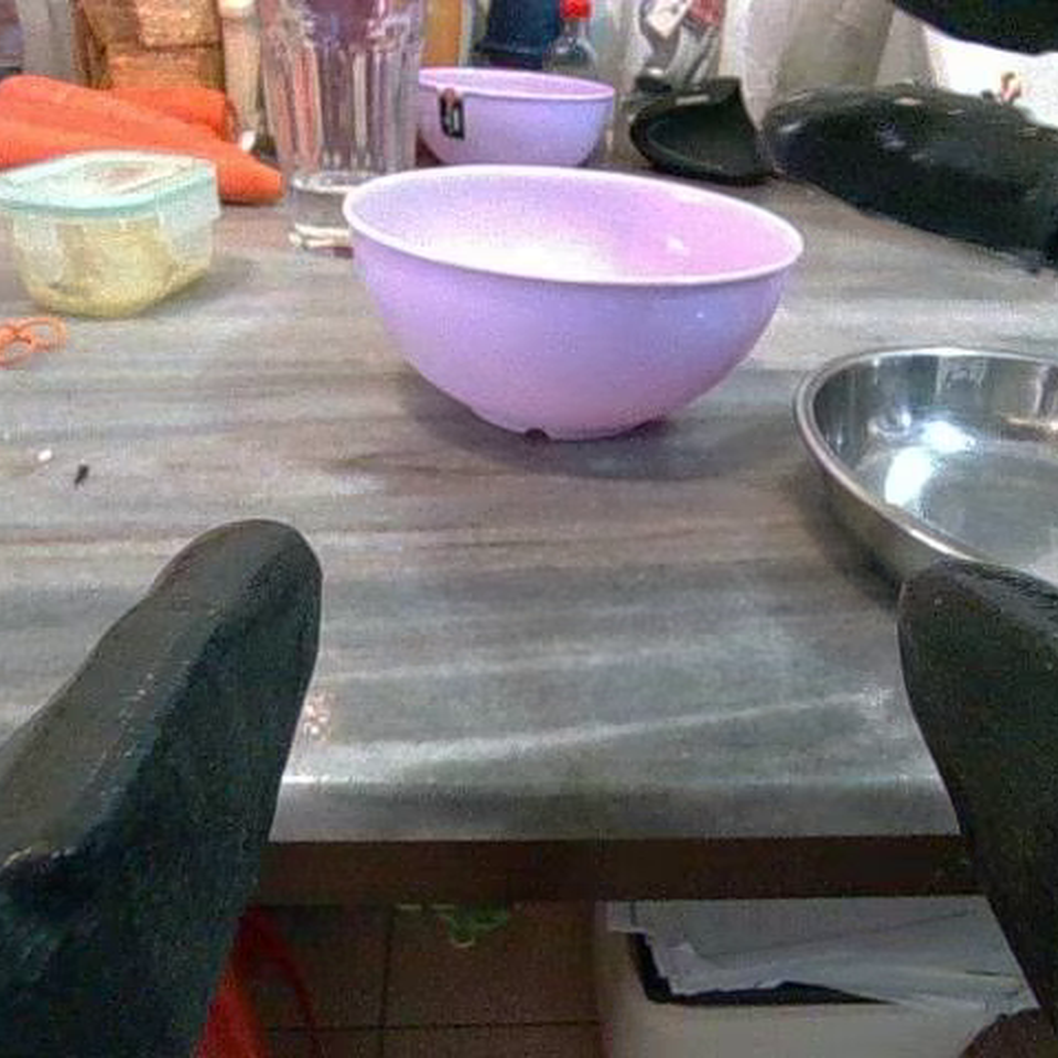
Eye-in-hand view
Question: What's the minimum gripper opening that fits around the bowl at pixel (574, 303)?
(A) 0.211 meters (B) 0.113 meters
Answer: B

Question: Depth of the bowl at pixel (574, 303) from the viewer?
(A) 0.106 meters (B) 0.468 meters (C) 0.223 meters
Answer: C

